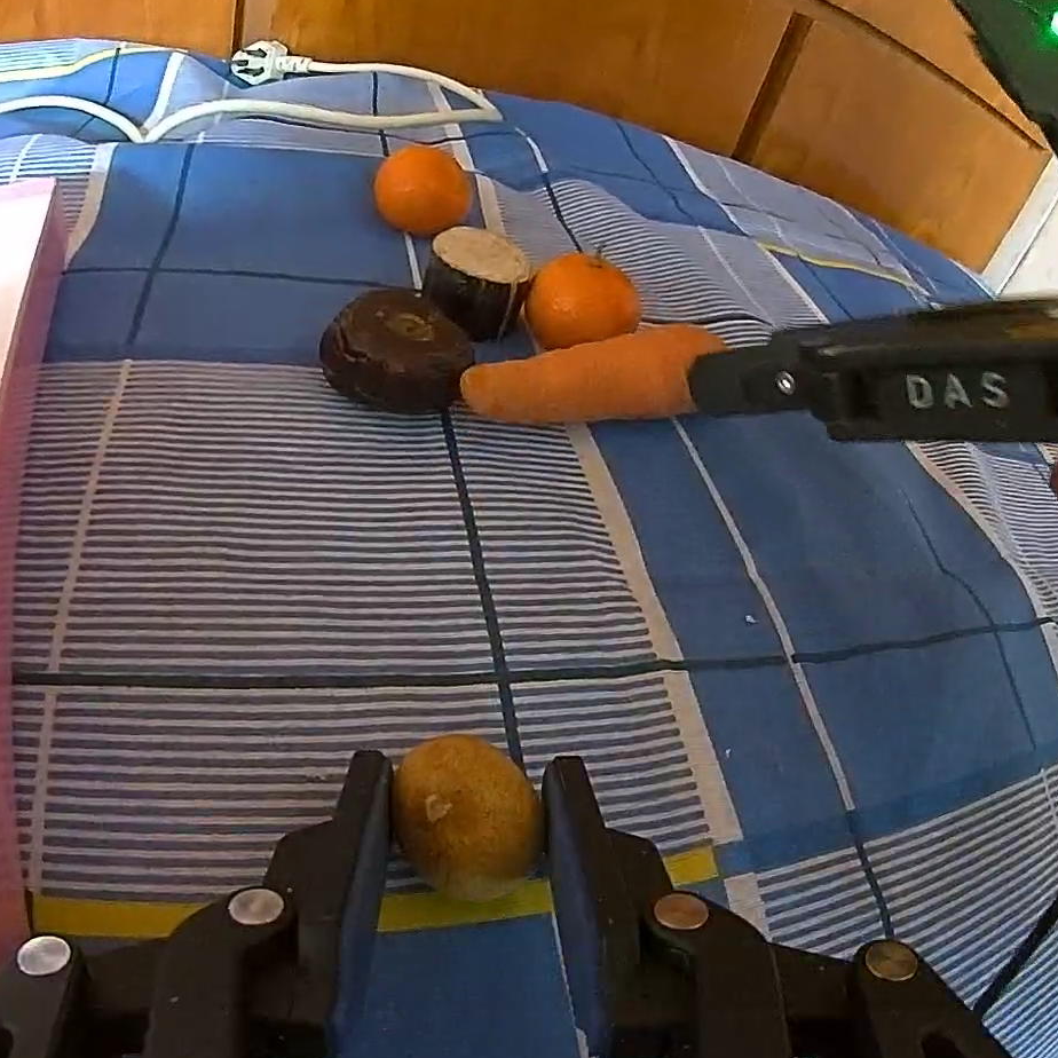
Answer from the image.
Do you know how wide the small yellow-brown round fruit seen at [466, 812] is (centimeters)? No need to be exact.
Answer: 3cm.
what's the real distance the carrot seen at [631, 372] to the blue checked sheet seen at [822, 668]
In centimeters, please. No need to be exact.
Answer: 10cm.
